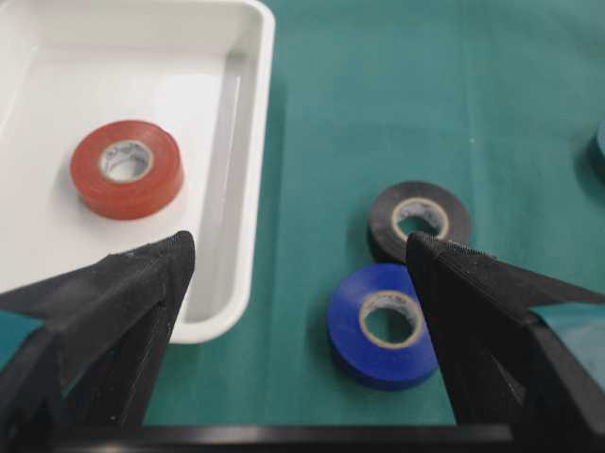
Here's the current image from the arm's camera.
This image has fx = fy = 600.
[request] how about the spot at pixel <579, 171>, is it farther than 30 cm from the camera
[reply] Yes
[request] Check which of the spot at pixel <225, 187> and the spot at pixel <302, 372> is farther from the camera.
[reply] The spot at pixel <225, 187>
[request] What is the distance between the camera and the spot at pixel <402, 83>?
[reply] 49.3 cm
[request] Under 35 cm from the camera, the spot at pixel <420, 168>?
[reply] No
